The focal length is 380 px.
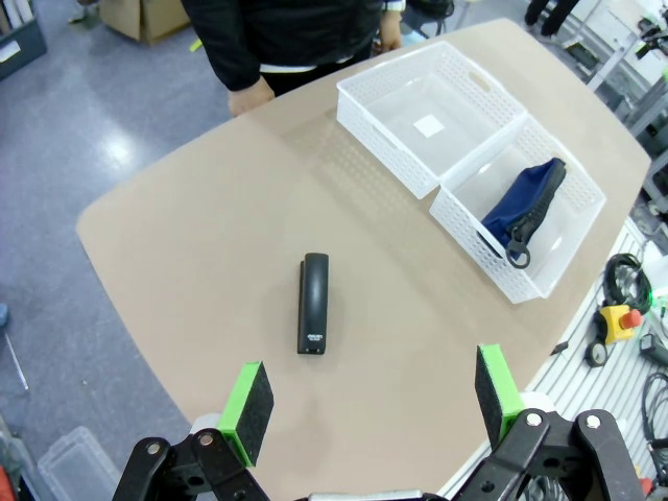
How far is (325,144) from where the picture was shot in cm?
57.3

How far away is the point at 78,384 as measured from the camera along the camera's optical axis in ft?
3.688

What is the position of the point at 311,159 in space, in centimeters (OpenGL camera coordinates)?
(-3.4, 14.6, -55.7)

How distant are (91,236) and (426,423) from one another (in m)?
0.512

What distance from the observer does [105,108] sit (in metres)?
1.616

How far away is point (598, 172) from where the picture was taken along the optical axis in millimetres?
687

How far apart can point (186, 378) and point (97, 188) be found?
1.428m

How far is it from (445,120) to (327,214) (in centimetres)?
30.7

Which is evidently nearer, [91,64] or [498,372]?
[498,372]

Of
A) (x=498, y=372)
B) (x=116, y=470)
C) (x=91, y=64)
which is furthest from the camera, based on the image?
(x=91, y=64)

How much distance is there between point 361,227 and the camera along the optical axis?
1.732 feet

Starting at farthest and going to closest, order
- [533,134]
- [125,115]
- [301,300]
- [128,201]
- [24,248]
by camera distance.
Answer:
[125,115], [24,248], [533,134], [128,201], [301,300]

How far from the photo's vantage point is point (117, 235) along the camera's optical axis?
459 mm

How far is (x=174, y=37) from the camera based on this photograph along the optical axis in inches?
74.09

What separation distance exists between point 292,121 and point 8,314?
4.892ft

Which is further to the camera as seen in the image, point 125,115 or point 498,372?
point 125,115

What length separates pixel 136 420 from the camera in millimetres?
1127

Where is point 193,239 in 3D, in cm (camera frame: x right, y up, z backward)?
(-18.6, 2.2, -47.7)

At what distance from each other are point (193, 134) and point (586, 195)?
1603 mm

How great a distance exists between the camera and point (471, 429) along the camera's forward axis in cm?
44.1

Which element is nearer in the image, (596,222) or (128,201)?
(128,201)

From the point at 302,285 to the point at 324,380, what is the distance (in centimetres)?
11.9

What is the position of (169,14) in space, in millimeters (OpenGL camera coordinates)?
(-964, 1417, -1746)
